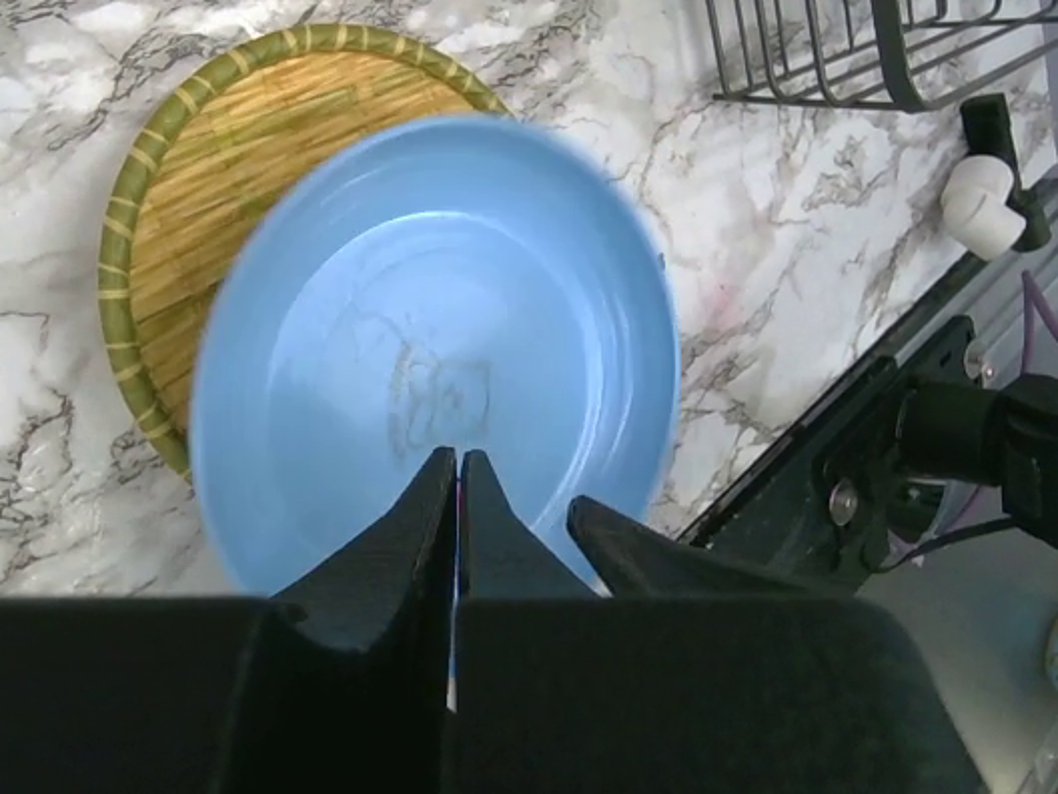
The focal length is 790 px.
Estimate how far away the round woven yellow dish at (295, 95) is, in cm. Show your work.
Actual size: about 14.6 cm
Edges: (111, 363), (396, 35)
Size in the image = sqrt((396 - 111)^2 + (363 - 35)^2) = 435 px
Depth = focal length * actual size / size in the image = 790 * 14.6 / 435 = 26.5 cm
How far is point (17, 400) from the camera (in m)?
0.239
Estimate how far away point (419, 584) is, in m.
0.085
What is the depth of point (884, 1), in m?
0.284
